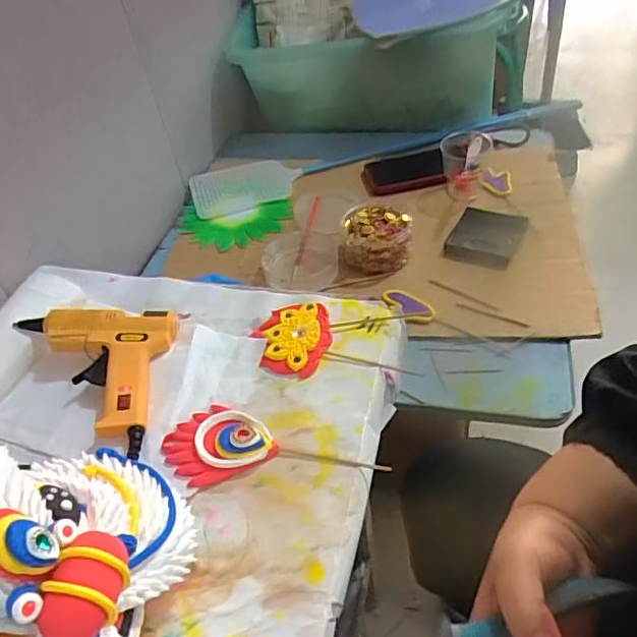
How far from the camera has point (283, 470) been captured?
0.443m

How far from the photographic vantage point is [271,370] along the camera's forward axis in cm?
50.7

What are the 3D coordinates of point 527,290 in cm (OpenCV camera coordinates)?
(27.6, -3.7, 76.0)

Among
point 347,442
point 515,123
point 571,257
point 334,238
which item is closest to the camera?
point 347,442

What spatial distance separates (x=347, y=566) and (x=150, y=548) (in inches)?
5.18

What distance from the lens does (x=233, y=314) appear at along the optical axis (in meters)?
0.560

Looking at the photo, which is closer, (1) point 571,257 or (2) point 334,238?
(1) point 571,257

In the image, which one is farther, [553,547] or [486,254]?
[486,254]

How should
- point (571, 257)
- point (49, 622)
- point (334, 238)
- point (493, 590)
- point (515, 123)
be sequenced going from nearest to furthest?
point (49, 622), point (493, 590), point (571, 257), point (334, 238), point (515, 123)

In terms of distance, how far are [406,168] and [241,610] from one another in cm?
78.6

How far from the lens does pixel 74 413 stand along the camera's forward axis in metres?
0.505

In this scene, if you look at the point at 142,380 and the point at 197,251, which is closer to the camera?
the point at 142,380

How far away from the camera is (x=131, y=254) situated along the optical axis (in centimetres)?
92.0

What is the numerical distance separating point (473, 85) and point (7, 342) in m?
0.873

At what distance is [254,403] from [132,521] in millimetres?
158

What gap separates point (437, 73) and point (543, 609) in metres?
0.929

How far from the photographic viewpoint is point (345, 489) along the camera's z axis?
0.420m

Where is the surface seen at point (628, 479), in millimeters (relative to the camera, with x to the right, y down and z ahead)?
(186, 97, 346)

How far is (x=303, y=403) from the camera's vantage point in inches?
18.90

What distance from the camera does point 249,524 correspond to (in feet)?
1.369

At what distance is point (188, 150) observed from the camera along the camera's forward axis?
1138mm

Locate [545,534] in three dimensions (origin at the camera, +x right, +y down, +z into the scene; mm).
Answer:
(131, 124, 330)

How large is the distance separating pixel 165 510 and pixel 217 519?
6.7 centimetres
